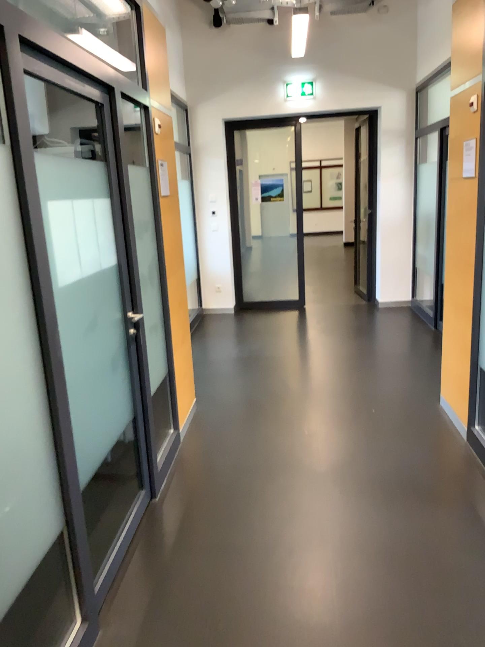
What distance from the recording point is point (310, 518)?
8.66ft

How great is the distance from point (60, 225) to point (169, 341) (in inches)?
62.7

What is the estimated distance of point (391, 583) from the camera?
2172 millimetres

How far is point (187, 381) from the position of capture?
3664mm

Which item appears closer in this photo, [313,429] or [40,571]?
[40,571]

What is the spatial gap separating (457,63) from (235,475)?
2.73 metres

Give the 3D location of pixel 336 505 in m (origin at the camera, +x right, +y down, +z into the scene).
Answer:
(0.48, 0.95, 2.73)

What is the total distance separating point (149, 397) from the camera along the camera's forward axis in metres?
2.88

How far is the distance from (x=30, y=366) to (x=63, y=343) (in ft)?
0.85

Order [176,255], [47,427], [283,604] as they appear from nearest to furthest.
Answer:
[47,427]
[283,604]
[176,255]

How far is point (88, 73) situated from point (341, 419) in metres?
2.67

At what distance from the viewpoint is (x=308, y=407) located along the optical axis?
399cm

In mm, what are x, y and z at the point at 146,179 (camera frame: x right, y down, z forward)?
(-518, -747, 2955)

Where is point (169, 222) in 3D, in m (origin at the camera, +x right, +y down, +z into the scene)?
(-0.46, -0.60, 3.47)

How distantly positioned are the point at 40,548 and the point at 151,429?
4.53ft

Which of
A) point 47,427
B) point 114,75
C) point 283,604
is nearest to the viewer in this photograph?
point 47,427

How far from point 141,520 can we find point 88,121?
2.34 metres

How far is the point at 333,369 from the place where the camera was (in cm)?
474

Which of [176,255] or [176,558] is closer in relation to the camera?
[176,558]

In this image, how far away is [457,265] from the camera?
345 centimetres

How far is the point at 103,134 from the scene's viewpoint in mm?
2480

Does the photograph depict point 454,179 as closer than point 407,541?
No

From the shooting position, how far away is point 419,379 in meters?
4.45
